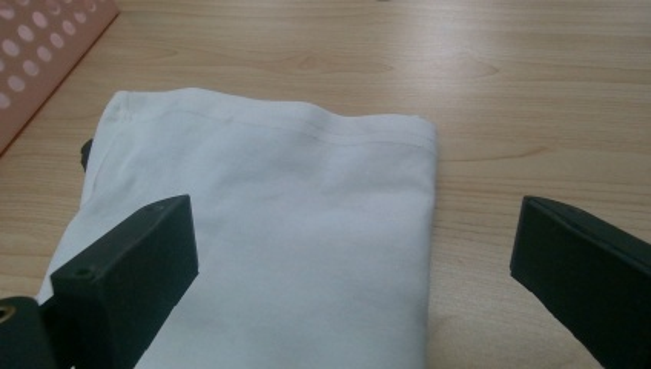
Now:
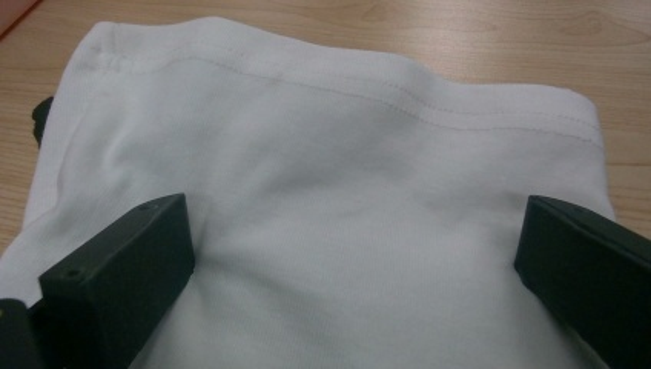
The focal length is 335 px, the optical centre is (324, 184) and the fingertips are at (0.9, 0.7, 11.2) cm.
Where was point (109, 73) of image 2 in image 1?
[125, 121]
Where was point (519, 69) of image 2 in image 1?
[403, 98]
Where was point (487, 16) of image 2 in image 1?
[386, 60]
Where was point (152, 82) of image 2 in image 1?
[152, 125]
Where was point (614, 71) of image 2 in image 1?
[468, 96]
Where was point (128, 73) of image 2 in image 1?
[137, 121]
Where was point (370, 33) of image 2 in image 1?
[303, 77]
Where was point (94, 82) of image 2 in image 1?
[116, 128]
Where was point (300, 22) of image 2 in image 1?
[255, 73]
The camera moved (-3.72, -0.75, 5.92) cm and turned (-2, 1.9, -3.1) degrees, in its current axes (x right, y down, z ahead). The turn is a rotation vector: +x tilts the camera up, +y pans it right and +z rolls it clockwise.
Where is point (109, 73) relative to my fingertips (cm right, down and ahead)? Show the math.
Match in image 1: (125, 121)
Lens distortion: small
Corrected for the turn = (125, 121) rotated by (2, -1.9, 3.1) degrees = (112, 96)
Shift in y = 96 - 73 = 23 px
Pixels from centre = 96 - 184 = -88 px
Depth = (focal length * move down - pixels from centre * move ahead) / shift = (335 * (-0.75) - (-88) * 5.92) / 23 = (-251.25 - (-520.96)) / 23 = 269.71 / 23 = 11.7 cm
Right of the camera = (x - centre x) * depth / focal length = (109 - 324) * 11.7 / 335 = -7.5 cm
Down from the camera = (y - centre y) * depth / focal length = (73 - 184) * 11.7 / 335 = -3.9 cm
From the fingertips = (right, down, depth) - fingertips = (-7.5, -3.9, 11.7) - (0.9, 0.7, 11.2) = (-8.4, -4.6, 0.5) cm
Between the fingers? no
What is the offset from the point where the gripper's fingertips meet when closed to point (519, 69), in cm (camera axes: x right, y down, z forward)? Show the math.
Match in image 1: (403, 98)
Lens distortion: small
Corrected for the turn = (403, 98) rotated by (2, -1.9, 3.1) degrees = (397, 90)
Shift in x = 397 - 519 = -122 px
Pixels from centre = 397 - 324 = 73 px
Depth = (focal length * move right - pixels from centre * move ahead) / shift = (335 * (-3.72) - 73 * 5.92) / (-122) = (-1246.2 - 432.16) / (-122) = -1678.36 / (-122) = 13.8 cm
Right of the camera = (x - centre x) * depth / focal length = (519 - 324) * 13.8 / 335 = 8.0 cm
Down from the camera = (y - centre y) * depth / focal length = (69 - 184) * 13.8 / 335 = -4.7 cm
From the fingertips = (right, down, depth) - fingertips = (8.0, -4.7, 13.8) - (0.9, 0.7, 11.2) = (7.1, -5.4, 2.6) cm
Between the fingers? no
